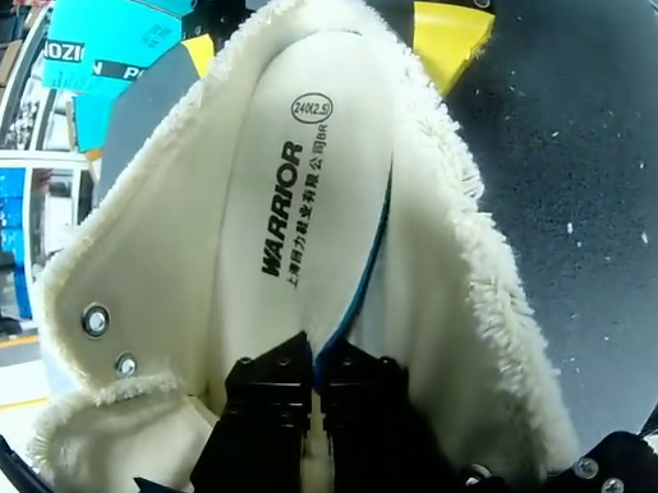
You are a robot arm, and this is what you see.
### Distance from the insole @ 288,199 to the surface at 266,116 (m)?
0.034 m

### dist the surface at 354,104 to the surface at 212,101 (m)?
0.049 m

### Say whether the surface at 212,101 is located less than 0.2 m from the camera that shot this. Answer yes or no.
Yes

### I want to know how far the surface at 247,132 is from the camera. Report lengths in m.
0.094 m

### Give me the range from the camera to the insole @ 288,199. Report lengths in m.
0.093 m

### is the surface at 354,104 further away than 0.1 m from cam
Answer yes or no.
No

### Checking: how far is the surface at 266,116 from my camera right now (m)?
0.091 m

